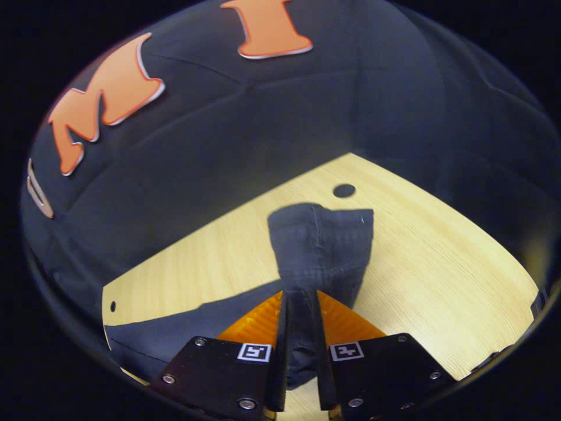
**Question:** Let me know the depth of the spot at [212, 120].
**Answer:** 35.5 cm

**Question:** Estimate how far from the lens the spot at [226, 224] is.
**Answer:** 52.5 cm

**Question:** What's the distance between the spot at [226, 224] and the spot at [415, 264]?
**Answer:** 48.4 cm

**Question:** In this photo, does the spot at [281, 167] lie less than 27 cm from the point the shot was taken from?
**Answer:** no

**Question:** Straight-line distance, the spot at [281, 167] to the spot at [412, 191]?
**Answer:** 37.0 cm

**Question:** Let me know the depth of the spot at [218, 173].
**Answer:** 45.2 cm

**Question:** In this image, is the spot at [412, 191] over 30 cm away from the camera?
**Answer:** yes

